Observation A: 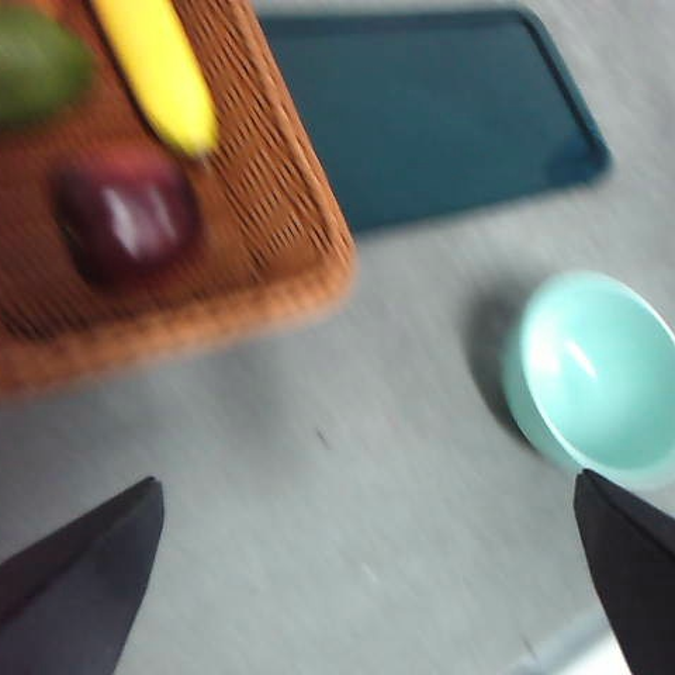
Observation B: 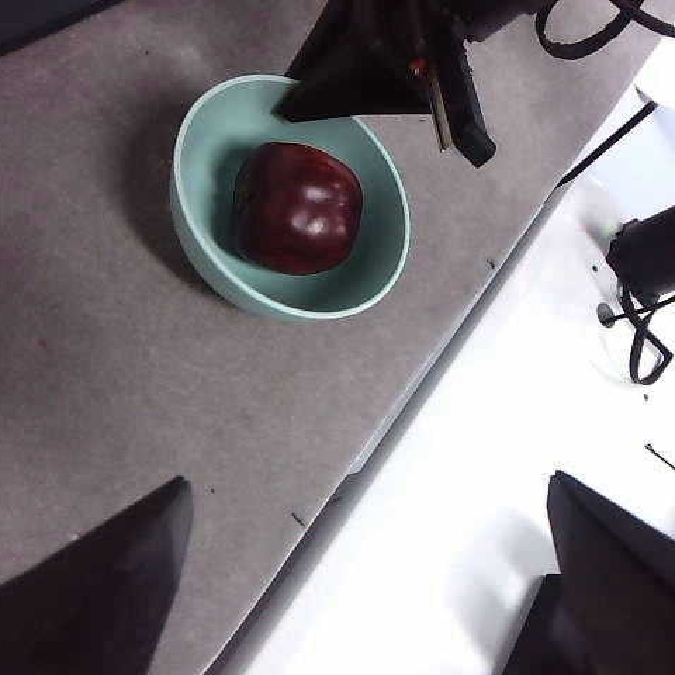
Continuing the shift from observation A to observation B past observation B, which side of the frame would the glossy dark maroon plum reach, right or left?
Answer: right
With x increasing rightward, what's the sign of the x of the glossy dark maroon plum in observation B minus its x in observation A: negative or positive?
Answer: positive
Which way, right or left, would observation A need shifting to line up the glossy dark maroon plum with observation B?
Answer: right
